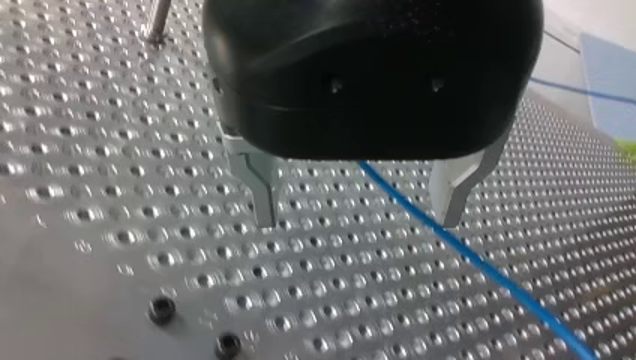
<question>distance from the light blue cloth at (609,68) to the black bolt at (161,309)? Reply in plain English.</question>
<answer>The 3D distance between the light blue cloth at (609,68) and the black bolt at (161,309) comes to 1120 mm.</answer>
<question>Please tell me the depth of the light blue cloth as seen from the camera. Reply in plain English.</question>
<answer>Relative to the camera, the light blue cloth sits at a depth of 1003 mm.</answer>
